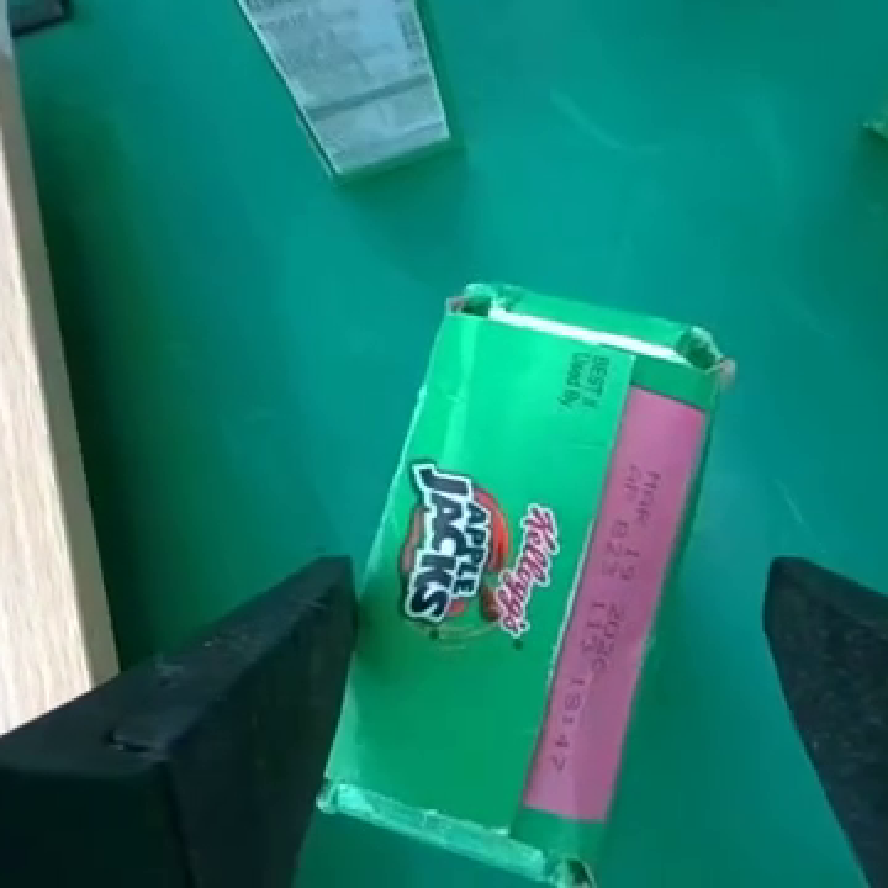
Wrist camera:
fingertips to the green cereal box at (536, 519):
1.2 centimeters
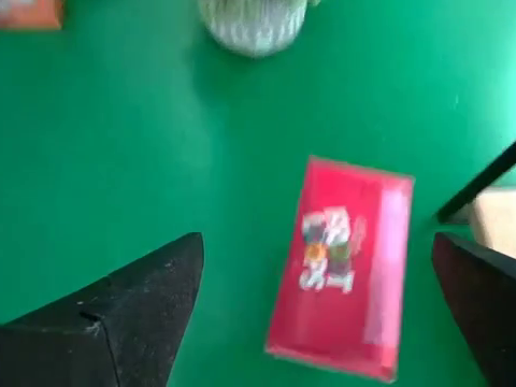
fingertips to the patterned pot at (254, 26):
22.5 centimeters
